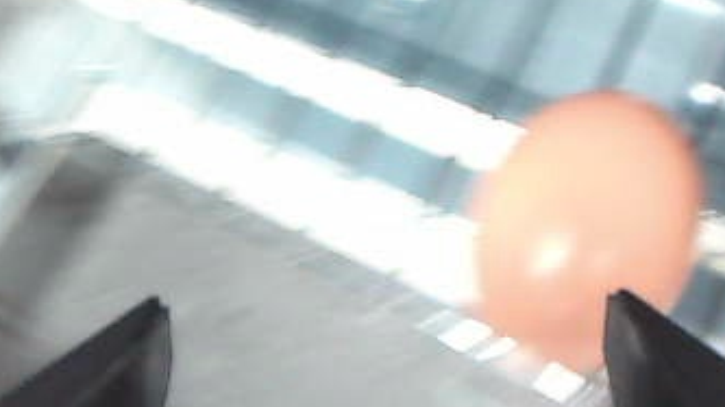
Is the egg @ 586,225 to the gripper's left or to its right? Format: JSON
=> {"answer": "right"}
